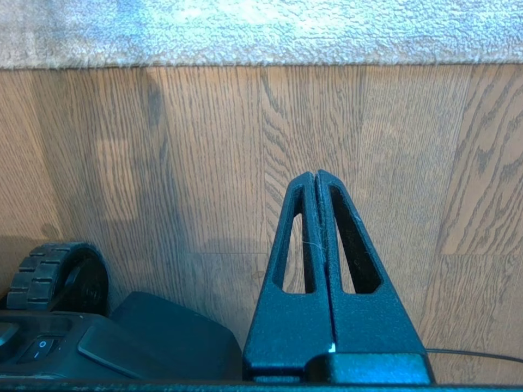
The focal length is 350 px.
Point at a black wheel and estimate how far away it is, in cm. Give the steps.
Location: (59, 281)
Edges: (15, 274), (107, 278)
Size in pixels = sqrt((107 - 15)^2 + (278 - 274)^2) = 92 px
Physical size: about 12.2 cm
Depth = focal length * physical size / size in pixels = 350 * 12.2 / 92 = 46.4 cm
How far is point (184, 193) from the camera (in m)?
0.491
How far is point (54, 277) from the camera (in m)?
0.430
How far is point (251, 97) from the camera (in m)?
0.432
